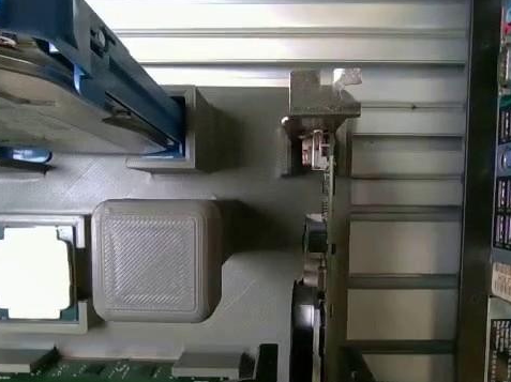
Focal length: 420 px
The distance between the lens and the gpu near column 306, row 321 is 16.4 centimetres.
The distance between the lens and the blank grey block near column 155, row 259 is 9.5 centimetres.
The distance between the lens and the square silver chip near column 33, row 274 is 22.4 centimetres.
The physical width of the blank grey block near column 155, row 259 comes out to 3.0 centimetres.
